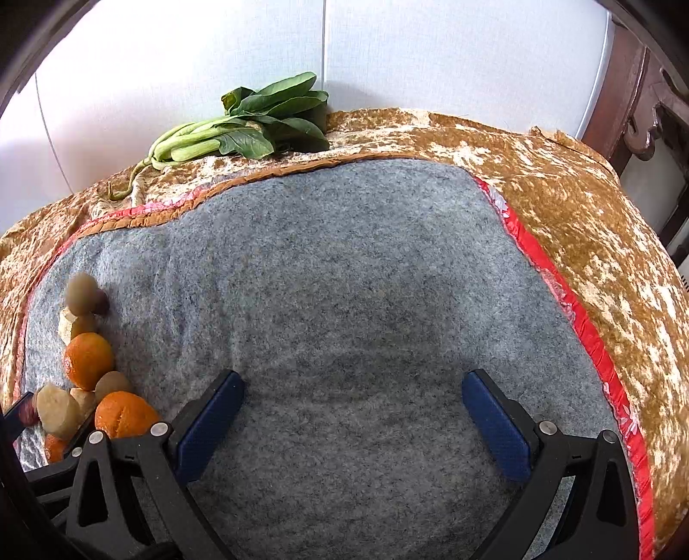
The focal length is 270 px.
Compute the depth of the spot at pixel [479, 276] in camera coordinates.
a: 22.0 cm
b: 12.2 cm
b: 12.2 cm
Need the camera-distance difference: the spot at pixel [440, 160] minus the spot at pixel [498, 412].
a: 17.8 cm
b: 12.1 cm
b: 12.1 cm
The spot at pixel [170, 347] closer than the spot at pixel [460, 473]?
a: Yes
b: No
b: No
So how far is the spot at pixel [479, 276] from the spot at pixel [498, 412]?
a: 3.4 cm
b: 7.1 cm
b: 7.1 cm
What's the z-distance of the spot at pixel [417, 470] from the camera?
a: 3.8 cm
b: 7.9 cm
b: 7.9 cm
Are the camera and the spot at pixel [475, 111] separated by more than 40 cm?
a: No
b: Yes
a: No
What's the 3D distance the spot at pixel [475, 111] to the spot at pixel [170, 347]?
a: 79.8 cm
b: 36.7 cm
b: 36.7 cm
